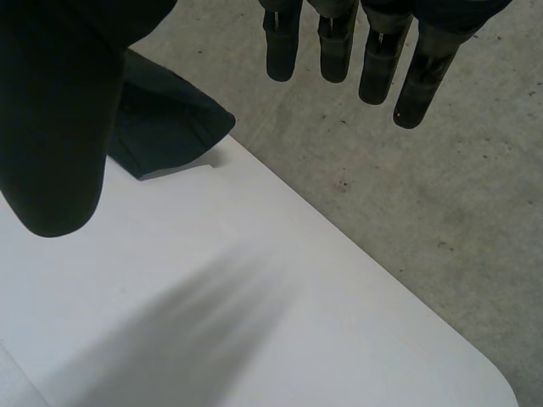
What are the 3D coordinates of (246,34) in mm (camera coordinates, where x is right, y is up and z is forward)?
(-44, 335, 670)

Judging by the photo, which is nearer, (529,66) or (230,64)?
(529,66)

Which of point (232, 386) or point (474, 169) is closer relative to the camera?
point (232, 386)

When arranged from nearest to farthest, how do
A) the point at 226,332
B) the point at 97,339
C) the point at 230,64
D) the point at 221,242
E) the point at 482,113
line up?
the point at 97,339, the point at 226,332, the point at 221,242, the point at 482,113, the point at 230,64

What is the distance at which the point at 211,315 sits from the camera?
0.320 m

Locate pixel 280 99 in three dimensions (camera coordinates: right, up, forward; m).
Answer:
(0.024, 0.202, 0.668)

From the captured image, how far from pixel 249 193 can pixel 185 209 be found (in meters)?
0.158

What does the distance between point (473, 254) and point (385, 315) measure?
20.5 cm

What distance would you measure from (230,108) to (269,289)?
447 mm

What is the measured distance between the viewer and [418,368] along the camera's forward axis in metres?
0.465

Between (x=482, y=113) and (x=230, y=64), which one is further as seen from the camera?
(x=230, y=64)

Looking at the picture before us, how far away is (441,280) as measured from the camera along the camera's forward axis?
60.8 cm

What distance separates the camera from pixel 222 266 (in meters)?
0.377

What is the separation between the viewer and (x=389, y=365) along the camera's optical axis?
0.433 meters

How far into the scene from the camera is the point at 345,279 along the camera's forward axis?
1.742 ft

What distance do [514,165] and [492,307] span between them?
0.250m

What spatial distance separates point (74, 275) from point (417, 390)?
42.7cm

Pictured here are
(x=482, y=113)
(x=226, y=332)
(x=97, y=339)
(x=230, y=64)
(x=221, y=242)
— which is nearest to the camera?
(x=97, y=339)

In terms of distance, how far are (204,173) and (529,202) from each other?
51.4 cm

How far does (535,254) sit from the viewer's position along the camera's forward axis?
0.538 meters

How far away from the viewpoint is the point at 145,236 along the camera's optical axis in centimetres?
34.2

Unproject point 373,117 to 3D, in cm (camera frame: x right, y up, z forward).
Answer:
(18.9, 15.0, 60.1)

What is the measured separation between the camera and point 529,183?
0.522 meters
